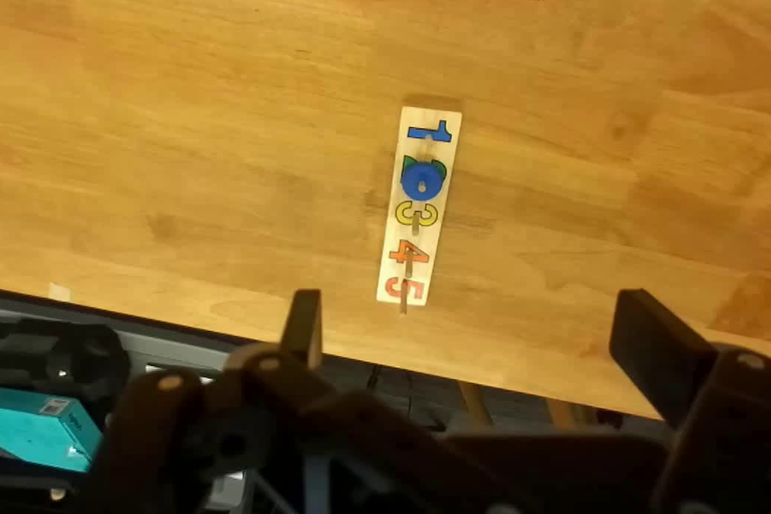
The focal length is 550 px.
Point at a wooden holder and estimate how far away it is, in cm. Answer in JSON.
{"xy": [427, 236], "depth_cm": 55.2}
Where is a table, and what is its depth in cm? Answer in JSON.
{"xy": [192, 164], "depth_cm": 53.4}
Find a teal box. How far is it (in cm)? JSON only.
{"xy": [7, 422], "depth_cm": 101.0}
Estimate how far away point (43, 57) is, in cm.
49.3
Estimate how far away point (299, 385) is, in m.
0.106
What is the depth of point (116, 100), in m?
0.507
